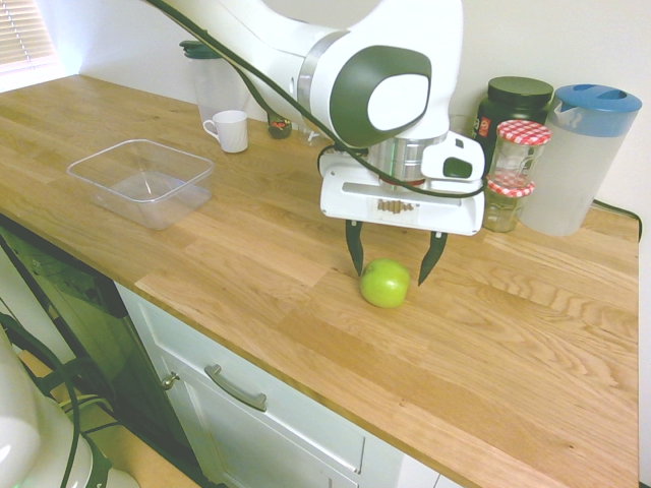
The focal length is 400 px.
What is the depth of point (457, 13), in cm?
35.3
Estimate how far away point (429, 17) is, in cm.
34.2
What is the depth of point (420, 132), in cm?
40.3
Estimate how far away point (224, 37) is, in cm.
34.5
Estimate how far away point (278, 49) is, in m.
0.370
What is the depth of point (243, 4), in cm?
34.2
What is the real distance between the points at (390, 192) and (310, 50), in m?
0.194
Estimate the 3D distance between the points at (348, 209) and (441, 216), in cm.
11.4
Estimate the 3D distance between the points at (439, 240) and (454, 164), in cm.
11.5
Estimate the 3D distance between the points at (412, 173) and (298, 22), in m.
0.187
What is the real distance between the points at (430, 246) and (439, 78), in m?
0.211
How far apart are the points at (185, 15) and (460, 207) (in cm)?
33.5
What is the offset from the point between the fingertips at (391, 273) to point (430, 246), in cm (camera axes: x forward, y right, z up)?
-5.6, 4.2, 3.9
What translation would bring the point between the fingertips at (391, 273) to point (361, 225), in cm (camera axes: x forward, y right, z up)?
-4.7, -4.6, 6.7
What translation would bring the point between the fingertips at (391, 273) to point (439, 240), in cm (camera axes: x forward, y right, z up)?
-6.4, 5.1, 4.7
